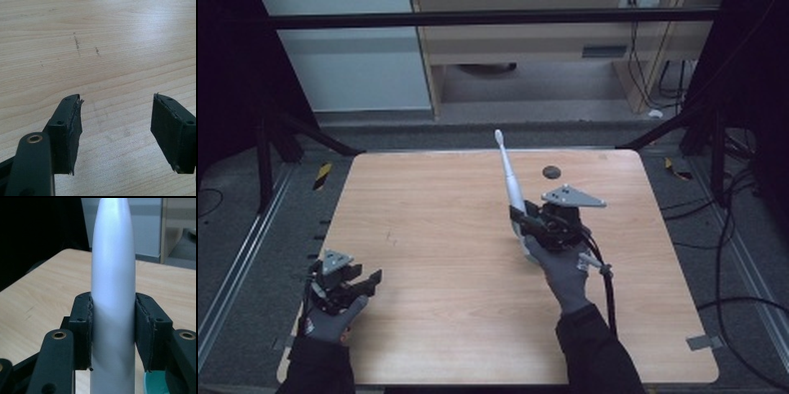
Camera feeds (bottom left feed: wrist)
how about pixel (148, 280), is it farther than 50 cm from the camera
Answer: no
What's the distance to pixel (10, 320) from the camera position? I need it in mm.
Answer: 398 mm, roughly.
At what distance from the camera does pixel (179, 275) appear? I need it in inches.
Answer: Around 16.2 in.
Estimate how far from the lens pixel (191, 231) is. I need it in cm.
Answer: Looks like 167.7 cm.
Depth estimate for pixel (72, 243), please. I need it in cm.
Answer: It's roughly 150.5 cm from the lens.
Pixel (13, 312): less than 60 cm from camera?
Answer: yes
